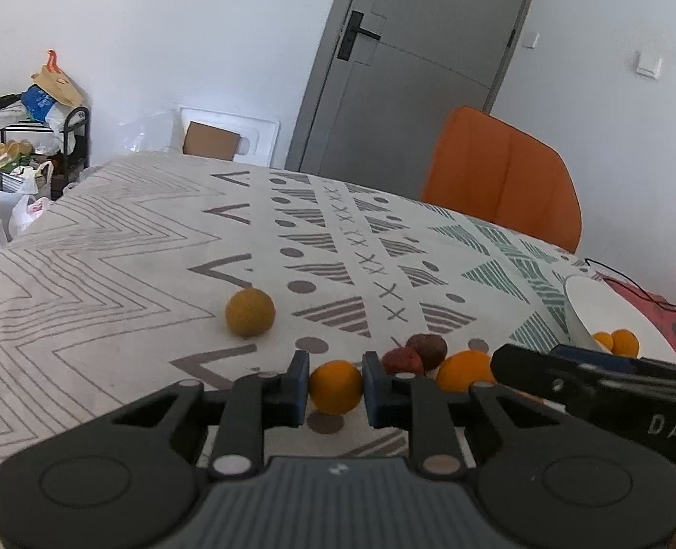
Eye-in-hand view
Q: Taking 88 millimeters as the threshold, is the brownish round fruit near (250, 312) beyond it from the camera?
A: yes
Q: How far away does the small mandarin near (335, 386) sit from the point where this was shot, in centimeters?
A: 13.0 centimeters
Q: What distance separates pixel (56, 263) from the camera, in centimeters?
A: 17.9 centimeters
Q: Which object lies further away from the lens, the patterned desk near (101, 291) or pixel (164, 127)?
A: pixel (164, 127)
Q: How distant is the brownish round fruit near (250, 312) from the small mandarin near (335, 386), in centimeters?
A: 7.2 centimeters
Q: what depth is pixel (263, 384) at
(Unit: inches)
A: 3.9 inches
